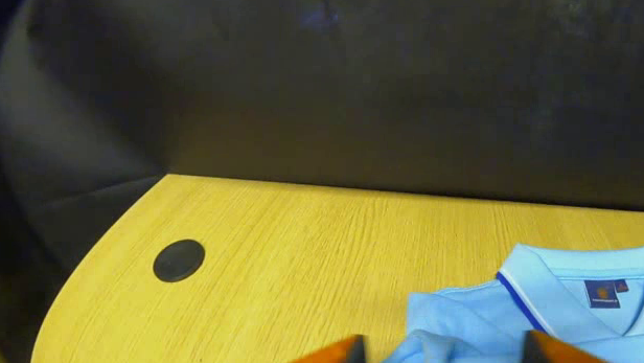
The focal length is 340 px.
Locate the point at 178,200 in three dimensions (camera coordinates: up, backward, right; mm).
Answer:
(-19, -350, -164)

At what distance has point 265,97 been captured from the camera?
304mm

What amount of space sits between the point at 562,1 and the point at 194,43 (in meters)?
0.321

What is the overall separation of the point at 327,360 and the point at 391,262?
0.396 ft

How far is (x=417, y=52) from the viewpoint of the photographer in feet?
0.761

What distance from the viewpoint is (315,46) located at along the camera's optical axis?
0.849 ft

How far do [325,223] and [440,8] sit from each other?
0.211 meters

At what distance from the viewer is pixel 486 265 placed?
210 millimetres

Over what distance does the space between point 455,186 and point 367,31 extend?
0.172m

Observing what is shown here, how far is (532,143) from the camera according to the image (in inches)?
9.20

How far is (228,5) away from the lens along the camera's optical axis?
0.852ft

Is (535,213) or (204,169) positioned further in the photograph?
(204,169)

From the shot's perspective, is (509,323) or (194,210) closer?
(509,323)

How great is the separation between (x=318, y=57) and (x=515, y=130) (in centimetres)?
17.8

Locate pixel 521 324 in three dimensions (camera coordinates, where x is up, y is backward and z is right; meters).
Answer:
(-0.101, -0.158, 0.115)

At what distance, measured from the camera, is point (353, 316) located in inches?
7.59

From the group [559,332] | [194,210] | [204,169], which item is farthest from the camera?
[204,169]

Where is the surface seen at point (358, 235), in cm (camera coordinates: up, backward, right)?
(-4.8, -25.7, 2.7)

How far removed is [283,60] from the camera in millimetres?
276

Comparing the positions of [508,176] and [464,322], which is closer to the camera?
[464,322]

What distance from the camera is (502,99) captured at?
0.226m

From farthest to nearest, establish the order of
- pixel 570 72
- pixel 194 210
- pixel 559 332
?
pixel 194 210 → pixel 570 72 → pixel 559 332

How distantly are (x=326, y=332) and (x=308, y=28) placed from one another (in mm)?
251
